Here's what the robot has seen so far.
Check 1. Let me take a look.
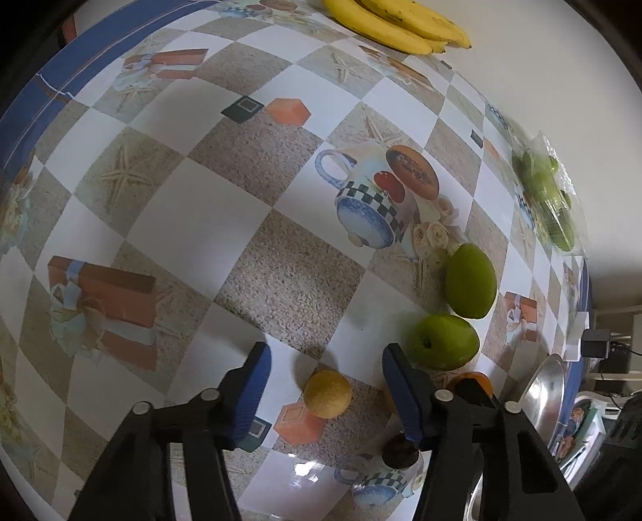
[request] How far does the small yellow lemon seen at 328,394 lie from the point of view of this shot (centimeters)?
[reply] Depth: 11.4 cm.
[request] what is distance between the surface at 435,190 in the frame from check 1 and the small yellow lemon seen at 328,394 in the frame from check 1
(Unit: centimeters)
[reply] 16.8 cm or so.
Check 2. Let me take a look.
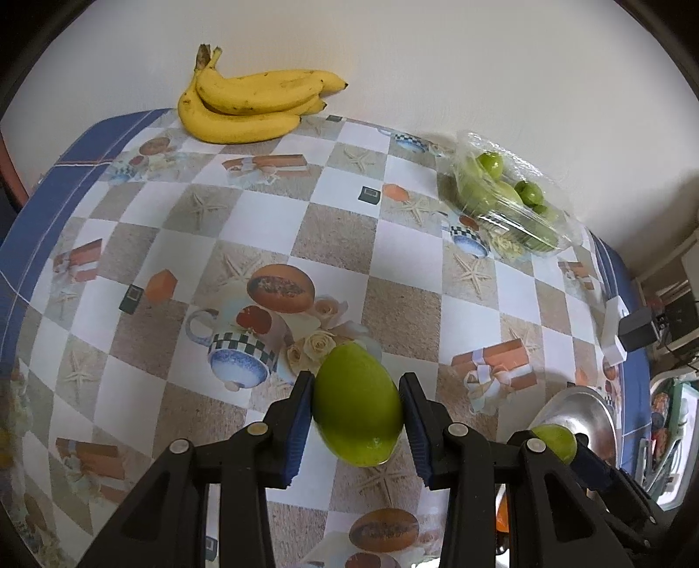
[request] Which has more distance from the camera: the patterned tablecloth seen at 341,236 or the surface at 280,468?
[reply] Looks like the patterned tablecloth seen at 341,236.
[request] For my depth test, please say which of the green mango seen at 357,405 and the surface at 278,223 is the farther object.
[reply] The surface at 278,223 is the more distant one.
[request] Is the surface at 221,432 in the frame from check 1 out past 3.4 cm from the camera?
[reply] Yes.
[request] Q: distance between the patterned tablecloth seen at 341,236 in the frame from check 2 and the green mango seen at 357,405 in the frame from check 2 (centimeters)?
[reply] approx 16.7 cm
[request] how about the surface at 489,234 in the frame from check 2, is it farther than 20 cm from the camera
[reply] Yes.
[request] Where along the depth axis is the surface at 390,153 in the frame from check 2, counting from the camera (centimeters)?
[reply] 30.2 cm.
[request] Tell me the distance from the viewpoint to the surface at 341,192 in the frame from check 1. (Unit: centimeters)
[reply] It's about 14.8 cm away.
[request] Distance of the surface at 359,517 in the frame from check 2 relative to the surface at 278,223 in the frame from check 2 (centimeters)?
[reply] Looks like 24.6 cm.
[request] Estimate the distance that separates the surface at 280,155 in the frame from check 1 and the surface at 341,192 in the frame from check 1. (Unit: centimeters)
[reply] approx 4.5 cm
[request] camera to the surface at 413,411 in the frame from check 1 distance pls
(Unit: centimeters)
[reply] It's 7.6 cm away.
